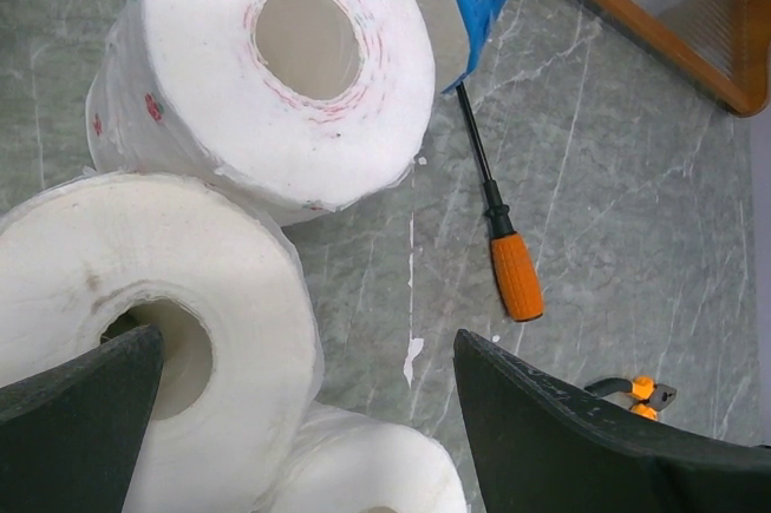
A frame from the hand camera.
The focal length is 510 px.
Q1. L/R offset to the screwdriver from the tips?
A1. Right by 14.2 cm.

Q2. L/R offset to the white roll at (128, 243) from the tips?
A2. Left by 5.2 cm.

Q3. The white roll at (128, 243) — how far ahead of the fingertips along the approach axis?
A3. Roughly 2.0 cm.

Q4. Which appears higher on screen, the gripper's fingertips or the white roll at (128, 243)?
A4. The white roll at (128, 243).

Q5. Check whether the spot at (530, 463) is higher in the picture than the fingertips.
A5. No.

